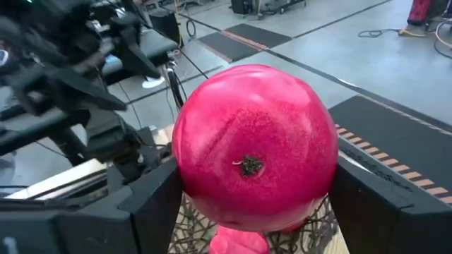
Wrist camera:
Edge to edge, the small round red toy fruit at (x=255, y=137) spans 68 millimetres.
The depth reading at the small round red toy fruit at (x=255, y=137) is 86 millimetres.
